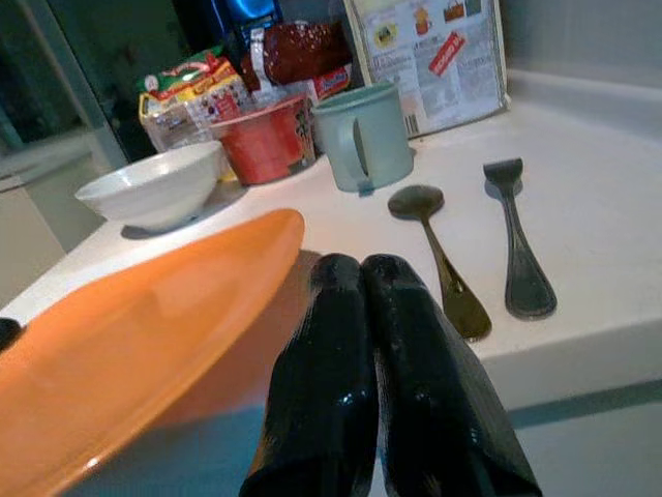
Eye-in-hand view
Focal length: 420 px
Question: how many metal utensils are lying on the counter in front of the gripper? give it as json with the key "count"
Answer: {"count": 2}

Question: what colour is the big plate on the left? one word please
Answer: orange

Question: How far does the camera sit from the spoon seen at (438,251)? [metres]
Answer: 0.236 metres or so.

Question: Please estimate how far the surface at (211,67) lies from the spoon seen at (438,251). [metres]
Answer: Estimated: 0.473 metres.

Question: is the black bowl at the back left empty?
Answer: that bowl is white, not black

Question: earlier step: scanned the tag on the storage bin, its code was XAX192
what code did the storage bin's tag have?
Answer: the storage bin's tag had the code XAX192.

